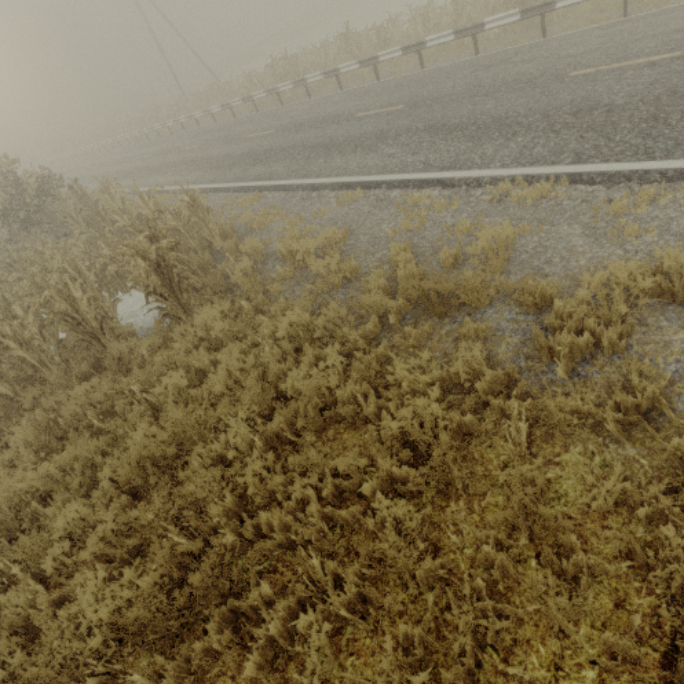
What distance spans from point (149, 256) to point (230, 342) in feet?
6.58

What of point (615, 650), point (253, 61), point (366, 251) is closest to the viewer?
point (615, 650)

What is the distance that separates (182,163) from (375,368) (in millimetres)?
16812

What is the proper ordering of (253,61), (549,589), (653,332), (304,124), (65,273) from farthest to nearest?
(253,61) > (304,124) > (65,273) > (653,332) > (549,589)

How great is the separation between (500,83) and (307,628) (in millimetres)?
11176

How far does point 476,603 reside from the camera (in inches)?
122

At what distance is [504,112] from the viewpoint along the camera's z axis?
8.74m

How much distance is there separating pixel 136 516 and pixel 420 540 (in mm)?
2900

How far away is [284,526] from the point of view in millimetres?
4121

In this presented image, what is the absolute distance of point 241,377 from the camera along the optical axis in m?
5.39

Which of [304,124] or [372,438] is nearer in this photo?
[372,438]

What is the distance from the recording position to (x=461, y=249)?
6291mm

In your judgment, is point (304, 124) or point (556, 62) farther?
point (304, 124)

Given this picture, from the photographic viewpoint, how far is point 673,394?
12.5 ft

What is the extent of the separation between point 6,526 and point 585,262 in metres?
7.68

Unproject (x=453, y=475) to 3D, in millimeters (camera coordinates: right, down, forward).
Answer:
(926, 1114, 3863)

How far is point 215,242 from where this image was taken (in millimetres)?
9642

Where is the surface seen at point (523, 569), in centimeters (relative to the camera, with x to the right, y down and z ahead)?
(129, 161, 335)

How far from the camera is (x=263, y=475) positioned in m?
4.46

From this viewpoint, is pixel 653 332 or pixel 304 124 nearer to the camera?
pixel 653 332

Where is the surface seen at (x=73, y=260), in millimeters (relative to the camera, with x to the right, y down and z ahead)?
(-5309, -1616, 8257)

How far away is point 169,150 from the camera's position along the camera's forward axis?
2171 cm
